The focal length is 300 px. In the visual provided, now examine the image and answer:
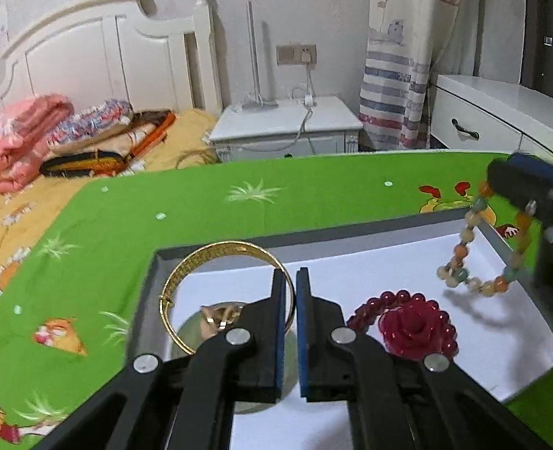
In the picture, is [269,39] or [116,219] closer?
[116,219]

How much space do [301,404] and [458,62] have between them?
3.220 ft

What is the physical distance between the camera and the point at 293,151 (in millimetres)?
988

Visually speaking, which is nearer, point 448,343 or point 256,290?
point 448,343

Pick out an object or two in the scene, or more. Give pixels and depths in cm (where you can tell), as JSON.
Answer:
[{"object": "gold bangle", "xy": [194, 263]}, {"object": "rose", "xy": [412, 326], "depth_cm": 16.9}, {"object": "green patterned cloth", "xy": [243, 196], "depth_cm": 34.7}, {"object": "white tray", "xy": [340, 238], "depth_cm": 24.4}, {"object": "bracelet", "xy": [480, 272]}, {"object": "pale green jade disc", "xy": [189, 333], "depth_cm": 18.4}]

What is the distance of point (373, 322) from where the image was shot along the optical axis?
0.637 feet

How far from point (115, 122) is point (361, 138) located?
900 mm

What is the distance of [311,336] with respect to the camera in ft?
0.26

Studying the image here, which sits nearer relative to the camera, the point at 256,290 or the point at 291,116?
the point at 256,290

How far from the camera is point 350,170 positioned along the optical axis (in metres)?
0.37

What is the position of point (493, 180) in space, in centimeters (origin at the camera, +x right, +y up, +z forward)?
(10.0, 1.9, 11.0)

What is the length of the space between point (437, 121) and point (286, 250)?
775 mm

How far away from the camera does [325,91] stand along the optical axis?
1.25m

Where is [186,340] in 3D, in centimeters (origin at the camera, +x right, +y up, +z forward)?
(-5.9, -7.6, 18.1)

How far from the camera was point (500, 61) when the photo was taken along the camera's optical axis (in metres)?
0.68

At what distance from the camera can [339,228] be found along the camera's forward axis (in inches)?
9.46

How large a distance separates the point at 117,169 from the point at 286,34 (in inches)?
34.29

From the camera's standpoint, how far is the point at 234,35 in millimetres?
1084
